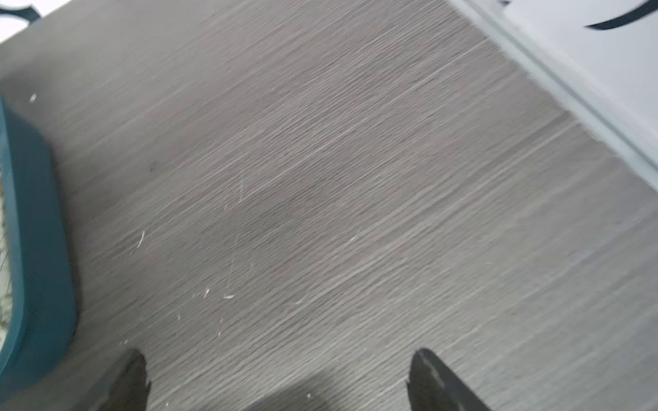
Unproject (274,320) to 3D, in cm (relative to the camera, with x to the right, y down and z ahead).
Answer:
(-4.0, 7.4, 25.2)

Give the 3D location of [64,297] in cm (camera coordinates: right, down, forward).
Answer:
(-19.5, 6.3, 24.0)

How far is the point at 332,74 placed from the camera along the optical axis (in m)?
0.31

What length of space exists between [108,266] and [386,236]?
0.22 metres

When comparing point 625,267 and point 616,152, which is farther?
point 616,152

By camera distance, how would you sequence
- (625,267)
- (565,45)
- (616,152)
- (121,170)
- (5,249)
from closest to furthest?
1. (5,249)
2. (625,267)
3. (616,152)
4. (121,170)
5. (565,45)

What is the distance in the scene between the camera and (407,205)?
0.27 m

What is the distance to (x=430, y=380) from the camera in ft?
0.30

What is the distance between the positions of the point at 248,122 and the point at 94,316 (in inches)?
7.54

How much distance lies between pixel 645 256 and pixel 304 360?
224 millimetres

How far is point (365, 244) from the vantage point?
26.3cm

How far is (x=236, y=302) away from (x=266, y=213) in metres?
0.07

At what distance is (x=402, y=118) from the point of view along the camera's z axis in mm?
289

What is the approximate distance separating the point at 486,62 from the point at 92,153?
0.36 metres

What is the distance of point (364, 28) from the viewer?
31.9 centimetres

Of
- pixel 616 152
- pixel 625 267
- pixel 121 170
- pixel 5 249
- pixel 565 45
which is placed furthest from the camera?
pixel 565 45

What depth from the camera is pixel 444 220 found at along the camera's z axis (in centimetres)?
26.4

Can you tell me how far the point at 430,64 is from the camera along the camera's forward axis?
0.30 metres

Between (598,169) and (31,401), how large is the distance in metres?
0.44

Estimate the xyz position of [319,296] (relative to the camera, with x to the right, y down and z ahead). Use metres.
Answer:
(-0.009, 0.059, 0.255)

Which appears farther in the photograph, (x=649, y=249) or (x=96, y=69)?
(x=96, y=69)

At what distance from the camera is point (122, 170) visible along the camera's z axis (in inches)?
11.61
